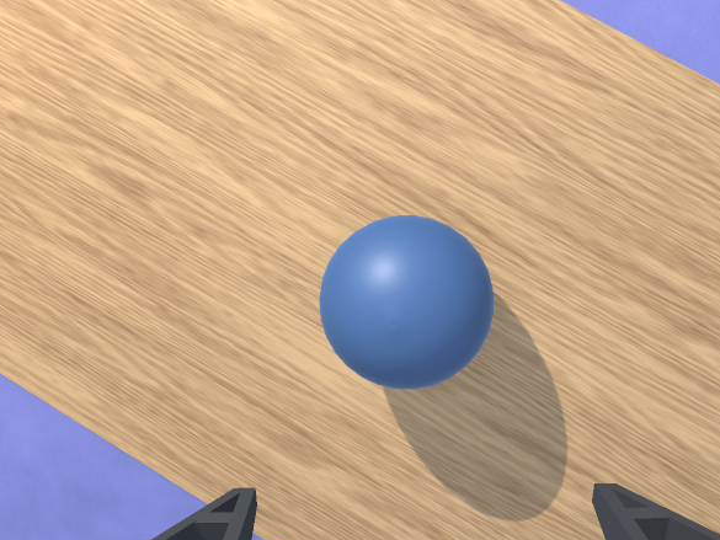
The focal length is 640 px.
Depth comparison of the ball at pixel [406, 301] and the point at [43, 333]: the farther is the point at [43, 333].
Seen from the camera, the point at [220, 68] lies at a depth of 30.1 centimeters.
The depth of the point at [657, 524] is 11.7 centimeters.
